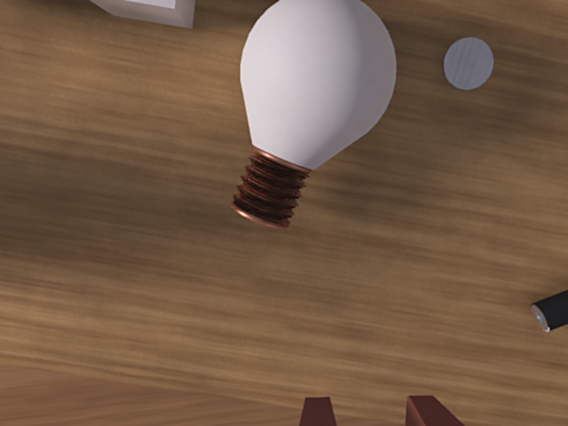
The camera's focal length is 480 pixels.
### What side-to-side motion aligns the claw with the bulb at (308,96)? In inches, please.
Close to 0.4in left.

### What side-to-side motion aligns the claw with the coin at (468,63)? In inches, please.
Close to 2.5in right.

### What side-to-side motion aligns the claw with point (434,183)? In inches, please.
Close to 2.0in right.

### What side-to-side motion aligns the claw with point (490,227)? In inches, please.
Close to 3.1in right.

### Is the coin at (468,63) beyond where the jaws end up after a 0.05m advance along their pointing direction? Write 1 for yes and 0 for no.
1

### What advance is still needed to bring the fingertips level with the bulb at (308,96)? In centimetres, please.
That'd be 5.9cm.

